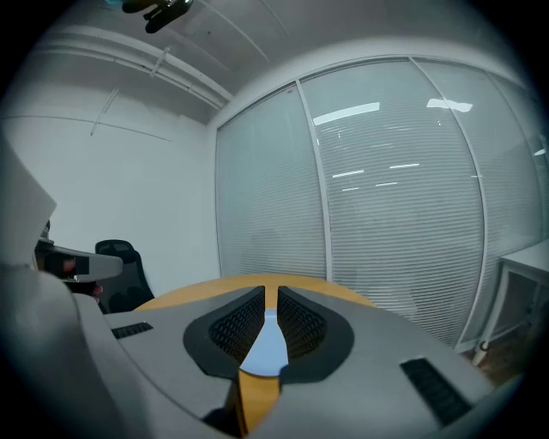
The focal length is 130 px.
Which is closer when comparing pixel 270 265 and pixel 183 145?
pixel 270 265

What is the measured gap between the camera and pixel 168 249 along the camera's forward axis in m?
0.979

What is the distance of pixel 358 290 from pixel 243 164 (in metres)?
1.270

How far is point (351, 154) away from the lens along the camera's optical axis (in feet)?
2.095

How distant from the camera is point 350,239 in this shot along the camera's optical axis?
64.5 centimetres

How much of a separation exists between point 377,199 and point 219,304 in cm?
77.9

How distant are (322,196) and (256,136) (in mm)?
799

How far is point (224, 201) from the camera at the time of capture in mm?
1213

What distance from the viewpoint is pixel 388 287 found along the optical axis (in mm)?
513

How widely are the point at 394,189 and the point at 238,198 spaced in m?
1.114

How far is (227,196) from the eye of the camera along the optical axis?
1.186 m

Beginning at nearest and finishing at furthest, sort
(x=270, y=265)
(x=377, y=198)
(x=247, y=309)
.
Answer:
1. (x=247, y=309)
2. (x=377, y=198)
3. (x=270, y=265)

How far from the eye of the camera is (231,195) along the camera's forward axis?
1.160 metres

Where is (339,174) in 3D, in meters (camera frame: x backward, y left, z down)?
(-0.680, -0.373, -0.263)

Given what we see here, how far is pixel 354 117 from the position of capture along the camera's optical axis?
607mm

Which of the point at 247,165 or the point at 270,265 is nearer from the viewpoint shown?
the point at 270,265

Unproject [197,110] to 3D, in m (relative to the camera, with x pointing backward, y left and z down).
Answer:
(-1.336, 1.083, -1.550)
